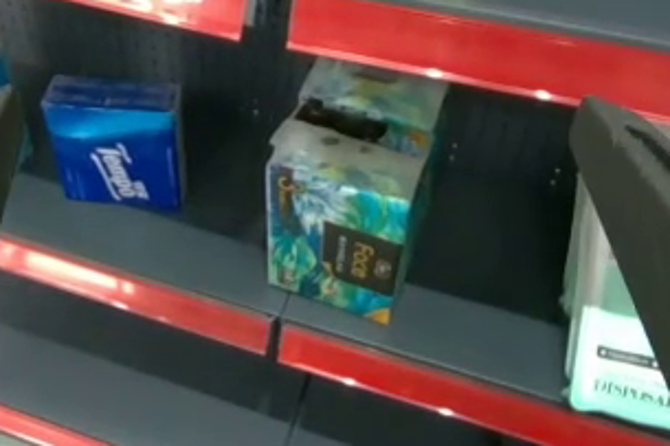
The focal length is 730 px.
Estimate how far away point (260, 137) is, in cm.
94.9
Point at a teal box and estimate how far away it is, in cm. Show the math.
Pixel: (343, 183)
Opposite edges: (266, 199), (411, 243)
Size in the image = √((411 - 266)² + (243 - 199)²) = 152 px
Real size ≈ 13.7 cm
Distance = focal length × real size / size in the image = 730 × 13.7 / 152 = 65.8 cm
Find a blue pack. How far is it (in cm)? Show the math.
Pixel: (113, 119)
Opposite edges: (53, 139), (180, 148)
Size in the image = √((180 - 53)² + (148 - 139)²) = 127 px
Real size ≈ 14.4 cm
Distance = focal length × real size / size in the image = 730 × 14.4 / 127 = 82.8 cm
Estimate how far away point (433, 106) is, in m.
0.675
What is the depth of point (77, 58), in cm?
103.2
